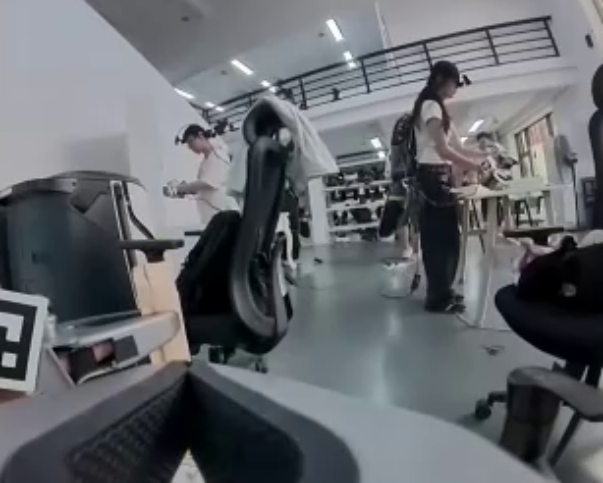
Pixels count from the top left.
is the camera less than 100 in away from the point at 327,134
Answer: no
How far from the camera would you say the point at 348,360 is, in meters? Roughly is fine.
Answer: The depth is 1.57 m.
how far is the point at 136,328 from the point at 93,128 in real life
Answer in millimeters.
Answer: ~2830 mm
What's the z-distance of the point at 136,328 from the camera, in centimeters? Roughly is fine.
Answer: The camera is 21 cm from the point at 136,328.
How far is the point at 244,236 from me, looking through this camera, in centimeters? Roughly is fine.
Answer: Around 90 cm.
